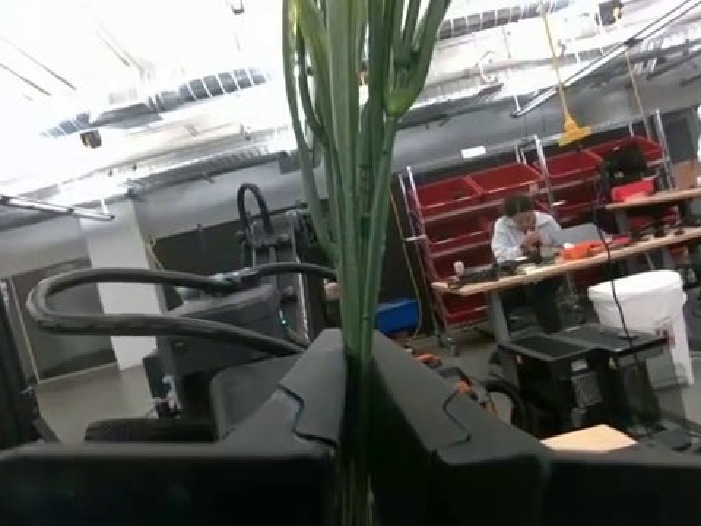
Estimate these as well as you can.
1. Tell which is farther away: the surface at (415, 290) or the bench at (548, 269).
The surface at (415, 290).
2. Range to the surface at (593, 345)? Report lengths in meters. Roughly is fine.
Approx. 2.10 m.
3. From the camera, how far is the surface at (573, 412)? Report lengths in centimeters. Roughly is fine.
Approx. 203 cm.
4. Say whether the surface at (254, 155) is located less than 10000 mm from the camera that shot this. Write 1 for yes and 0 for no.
1
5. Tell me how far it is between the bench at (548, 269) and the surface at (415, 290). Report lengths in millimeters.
Approx. 1423 mm.
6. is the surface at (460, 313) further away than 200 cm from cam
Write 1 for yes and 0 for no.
1
